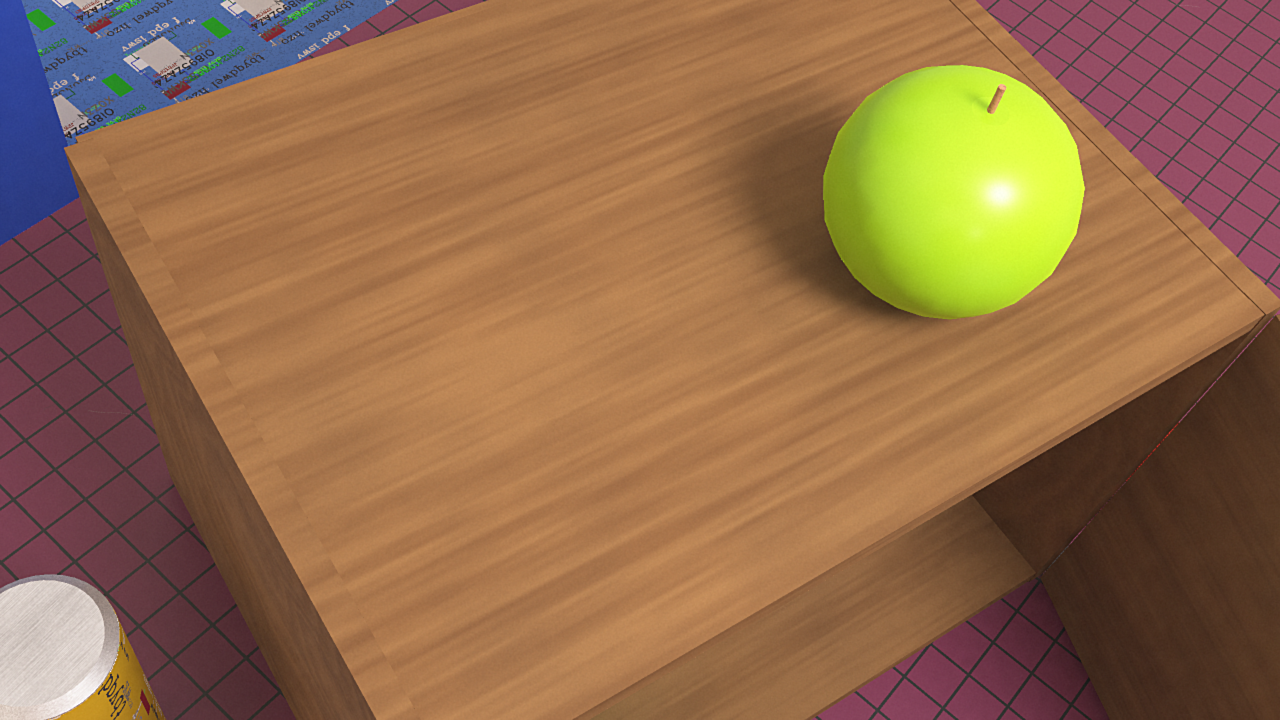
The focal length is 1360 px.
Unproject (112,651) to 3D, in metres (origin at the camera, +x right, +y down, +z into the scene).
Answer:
(-0.180, 0.099, 0.462)

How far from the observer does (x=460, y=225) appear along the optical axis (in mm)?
458

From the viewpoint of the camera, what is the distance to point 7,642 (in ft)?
1.497

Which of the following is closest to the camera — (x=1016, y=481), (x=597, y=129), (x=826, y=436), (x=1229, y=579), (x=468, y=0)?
(x=826, y=436)

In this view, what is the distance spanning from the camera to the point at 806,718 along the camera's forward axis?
1.996 feet

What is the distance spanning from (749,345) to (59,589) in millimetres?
252

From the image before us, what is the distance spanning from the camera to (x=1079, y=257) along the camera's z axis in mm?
487

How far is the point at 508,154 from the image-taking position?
47.9 cm

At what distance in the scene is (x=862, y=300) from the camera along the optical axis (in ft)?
1.520

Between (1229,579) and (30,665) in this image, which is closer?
(30,665)

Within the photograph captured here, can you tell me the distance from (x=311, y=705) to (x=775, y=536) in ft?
0.663

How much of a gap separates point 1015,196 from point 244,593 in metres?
0.343

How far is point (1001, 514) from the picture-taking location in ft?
2.197

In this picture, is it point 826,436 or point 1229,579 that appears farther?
point 1229,579

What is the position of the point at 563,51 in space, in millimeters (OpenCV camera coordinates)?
(-29, -116, 510)

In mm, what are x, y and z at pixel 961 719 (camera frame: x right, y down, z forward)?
(149, 166, 628)

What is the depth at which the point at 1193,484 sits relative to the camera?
0.546 m

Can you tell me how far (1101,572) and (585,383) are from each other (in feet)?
1.017

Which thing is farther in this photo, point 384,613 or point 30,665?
point 30,665

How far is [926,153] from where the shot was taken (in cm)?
40.7

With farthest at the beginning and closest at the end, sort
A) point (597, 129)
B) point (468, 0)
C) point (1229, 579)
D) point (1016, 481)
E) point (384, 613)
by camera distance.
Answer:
point (468, 0) > point (1016, 481) > point (1229, 579) > point (597, 129) > point (384, 613)

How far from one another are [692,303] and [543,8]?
146 mm

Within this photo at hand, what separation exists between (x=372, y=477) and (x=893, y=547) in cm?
33.5
